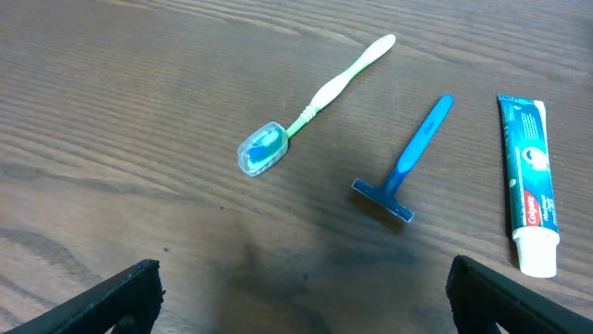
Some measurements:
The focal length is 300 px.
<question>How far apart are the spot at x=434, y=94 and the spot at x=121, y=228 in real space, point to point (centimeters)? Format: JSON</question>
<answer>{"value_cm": 25.2}</answer>
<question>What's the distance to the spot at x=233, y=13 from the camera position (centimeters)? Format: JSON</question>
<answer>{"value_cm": 29.9}</answer>
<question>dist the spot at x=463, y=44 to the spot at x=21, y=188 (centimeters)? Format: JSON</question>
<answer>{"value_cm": 37.4}</answer>
